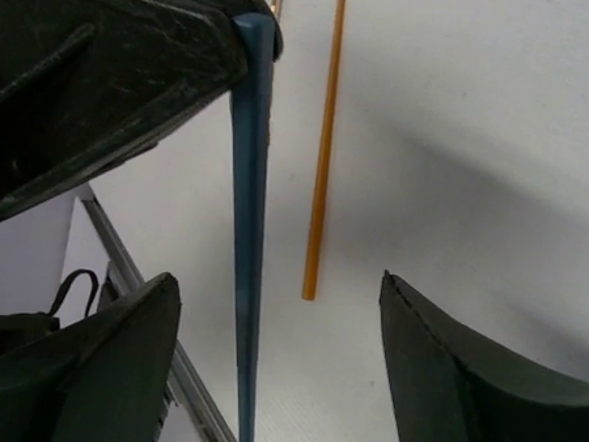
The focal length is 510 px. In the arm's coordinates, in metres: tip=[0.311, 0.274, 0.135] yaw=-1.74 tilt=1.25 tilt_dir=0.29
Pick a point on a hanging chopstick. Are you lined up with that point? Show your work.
Hanging chopstick: pixel (249, 233)
Spot straight below the gripper: (506, 289)
Offset right in the image ~ 0.018 m, ignoring height (the point only appears left of the landing spot because of the viewpoint)
Offset up in the image ~ 0.011 m
Image right, in the arm's axes = (cos(yaw), sin(yaw)) = (cos(-1.74), sin(-1.74)) = (-0.168, -0.986)
Image up, in the arm's axes = (-sin(yaw), cos(yaw)) = (0.986, -0.168)
Move = offset right * image right + offset up * image up = 0.018 * (-0.168, -0.986) + 0.011 * (0.986, -0.168) = (0.008, -0.020) m
New position = tip + move = (0.311, 0.274) + (0.008, -0.020) = (0.319, 0.254) m
Distance to move = sqrt(0.008**2 + (-0.020)**2) = 0.022 m
Lined up (within 0.02 m)? 0.022 >= 0.02, so no
